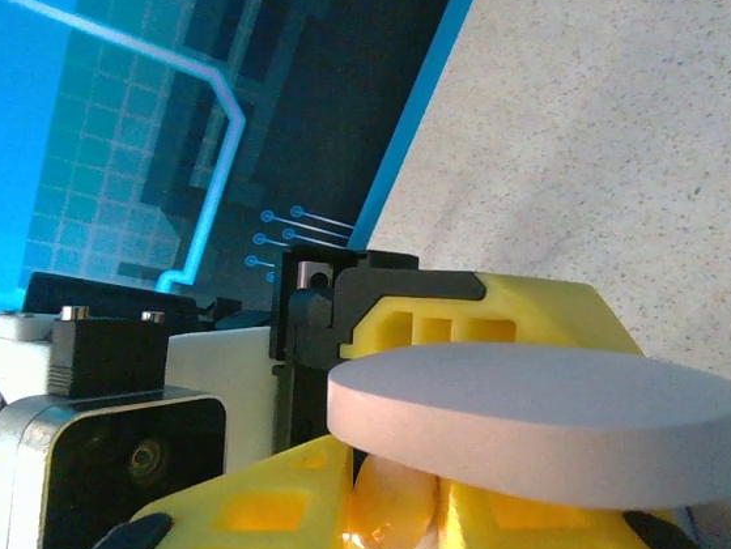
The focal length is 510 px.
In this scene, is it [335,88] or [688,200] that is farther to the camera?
[335,88]

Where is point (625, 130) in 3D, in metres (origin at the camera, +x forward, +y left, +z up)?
(0.404, -0.212, 0.118)

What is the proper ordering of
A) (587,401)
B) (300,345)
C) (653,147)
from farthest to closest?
(653,147) → (300,345) → (587,401)

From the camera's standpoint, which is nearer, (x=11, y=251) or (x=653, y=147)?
(x=653, y=147)

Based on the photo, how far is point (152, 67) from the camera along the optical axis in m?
0.61

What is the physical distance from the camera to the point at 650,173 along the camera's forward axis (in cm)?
37.8

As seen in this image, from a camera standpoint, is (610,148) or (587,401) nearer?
(587,401)

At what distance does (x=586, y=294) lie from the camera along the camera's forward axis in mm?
108

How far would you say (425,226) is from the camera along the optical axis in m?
0.62

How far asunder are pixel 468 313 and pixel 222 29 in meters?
0.63

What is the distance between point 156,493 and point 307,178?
26.13 inches

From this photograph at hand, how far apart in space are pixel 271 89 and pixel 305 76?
0.05m

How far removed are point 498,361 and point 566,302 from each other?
35 mm

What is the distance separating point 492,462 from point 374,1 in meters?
0.72

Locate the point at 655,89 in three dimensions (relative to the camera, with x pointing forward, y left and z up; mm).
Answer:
(387, -227, 145)

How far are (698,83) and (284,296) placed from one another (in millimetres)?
367

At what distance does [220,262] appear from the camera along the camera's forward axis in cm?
75.3

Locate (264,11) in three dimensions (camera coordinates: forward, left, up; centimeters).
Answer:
(62.7, 12.3, 32.3)

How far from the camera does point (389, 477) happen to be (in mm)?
87

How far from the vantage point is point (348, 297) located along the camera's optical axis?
0.404ft

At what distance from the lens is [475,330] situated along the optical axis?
102 millimetres

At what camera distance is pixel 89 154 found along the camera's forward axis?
2.068 ft

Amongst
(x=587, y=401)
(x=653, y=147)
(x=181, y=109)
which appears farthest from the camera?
(x=181, y=109)
